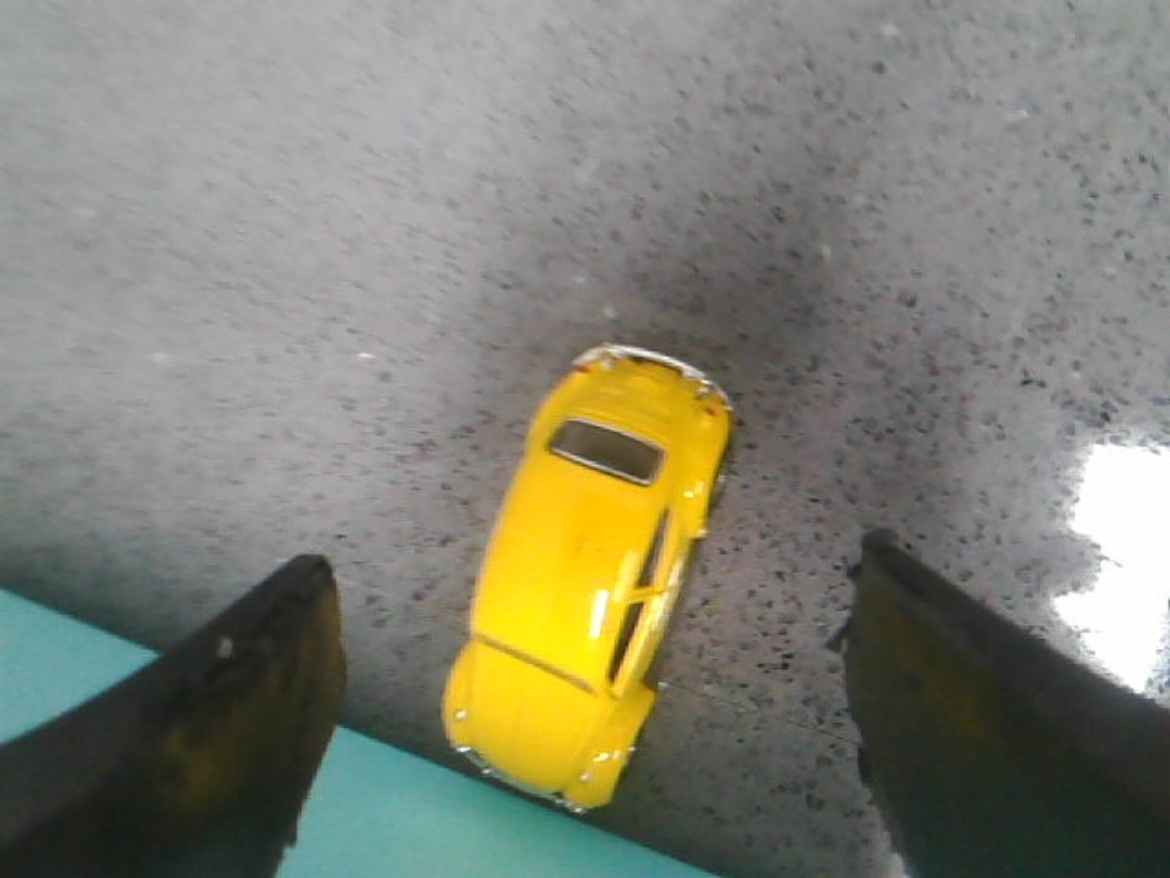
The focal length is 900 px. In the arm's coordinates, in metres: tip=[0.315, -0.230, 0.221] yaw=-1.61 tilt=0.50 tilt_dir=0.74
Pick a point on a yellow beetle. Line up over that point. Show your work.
Yellow beetle: at (604, 513)
Where the gripper would land: (728, 545)
Gap right in the image ≈ -0.018 m
Gap up in the image ≈ 0.010 m
Image right, in the arm's axes = (cos(yaw), sin(yaw)) = (cos(-1.61), sin(-1.61)) = (-0.039, -0.999)
Image up, in the arm's axes = (-sin(yaw), cos(yaw)) = (0.999, -0.039)
Move = gap right × image right + gap up × image up = -0.018 × (-0.039, -0.999) + 0.010 × (0.999, -0.039) = (0.011, 0.018) m
Target = tip + move = (0.315, -0.230) + (0.011, 0.018) = (0.326, -0.212) m
Length of the move = √(0.011² + 0.018²) = 0.021 m
Already lined up (within 0.02 m)? 0.021 ≥ 0.02, so no
